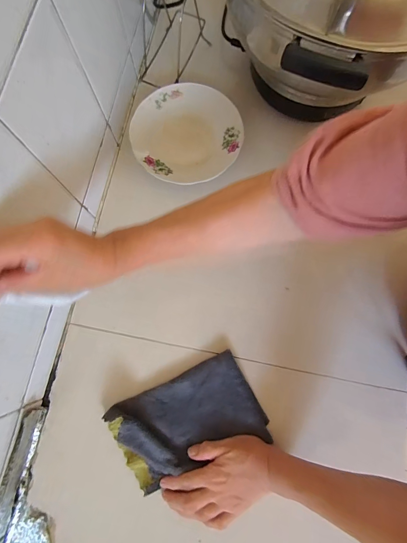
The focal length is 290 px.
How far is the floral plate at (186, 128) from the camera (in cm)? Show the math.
Endpoints: (128, 133), (243, 133)
Real span: about 20.9 cm
Apparent span = 243 - 128 = 115 px
Distance from the camera = focal length * real span / apparent span = 290 * 20.9 / 115 = 52.7 cm
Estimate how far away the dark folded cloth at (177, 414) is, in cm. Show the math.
Endpoints: (124, 457), (254, 393)
Real span: about 21.3 cm
Apparent span = sqrt((254 - 124)^2 + (457 - 393)^2) = 145 px
Distance from the camera = focal length * real span / apparent span = 290 * 21.3 / 145 = 42.6 cm
